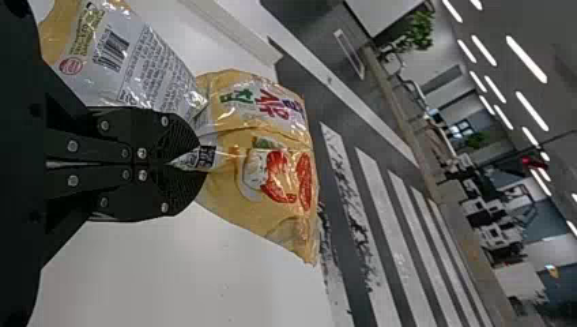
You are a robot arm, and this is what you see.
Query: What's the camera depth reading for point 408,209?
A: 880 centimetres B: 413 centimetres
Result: B: 413 centimetres
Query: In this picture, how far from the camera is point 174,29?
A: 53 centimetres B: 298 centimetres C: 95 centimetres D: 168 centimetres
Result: A: 53 centimetres
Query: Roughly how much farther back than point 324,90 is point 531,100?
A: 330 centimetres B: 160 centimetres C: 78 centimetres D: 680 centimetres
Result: A: 330 centimetres
